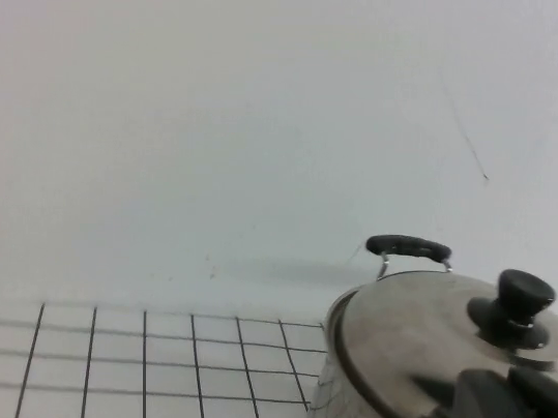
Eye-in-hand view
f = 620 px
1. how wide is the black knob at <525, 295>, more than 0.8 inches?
yes
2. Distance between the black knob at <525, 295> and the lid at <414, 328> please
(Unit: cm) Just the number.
7.1
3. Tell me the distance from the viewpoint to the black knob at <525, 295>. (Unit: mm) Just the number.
396
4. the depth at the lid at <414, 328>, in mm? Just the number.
414
